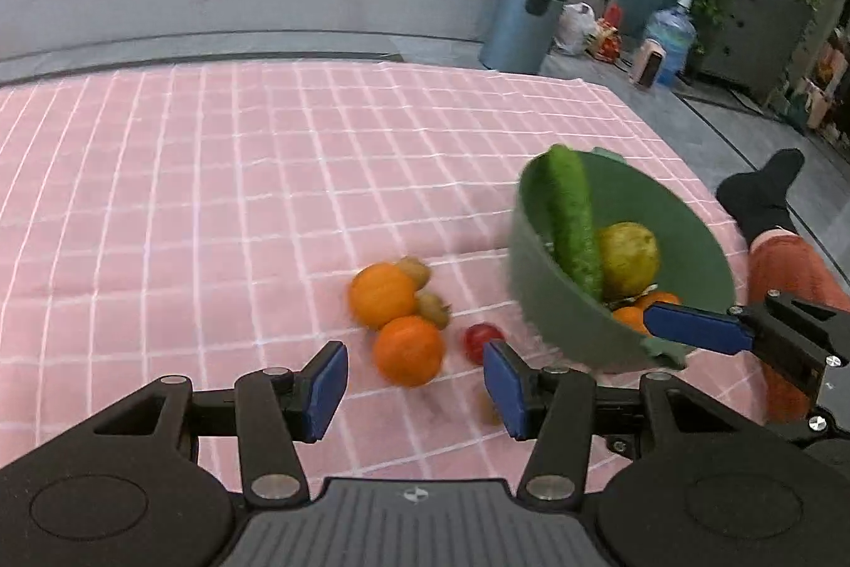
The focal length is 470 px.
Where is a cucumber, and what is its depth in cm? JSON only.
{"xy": [574, 235], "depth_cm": 32.9}
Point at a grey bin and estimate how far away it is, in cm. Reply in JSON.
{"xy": [532, 0], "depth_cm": 143.4}
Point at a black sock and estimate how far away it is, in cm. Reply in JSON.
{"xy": [751, 198], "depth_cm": 50.5}
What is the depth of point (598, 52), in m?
2.112
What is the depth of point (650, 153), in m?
0.599
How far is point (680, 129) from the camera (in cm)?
180.6
